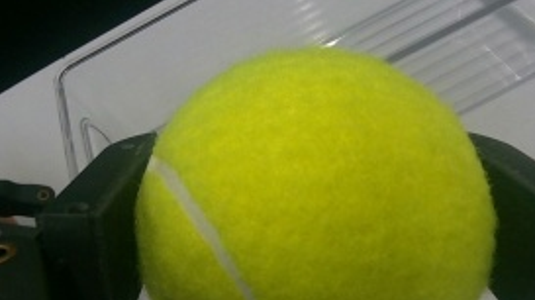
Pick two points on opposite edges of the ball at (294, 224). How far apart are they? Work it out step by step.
True span ≈ 6.6 cm
Edge pixels: (136, 224), (494, 224)
Apparent span = 494 - 136 = 358 px
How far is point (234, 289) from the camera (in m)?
0.07
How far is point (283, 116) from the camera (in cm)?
6.9
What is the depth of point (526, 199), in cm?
7.6
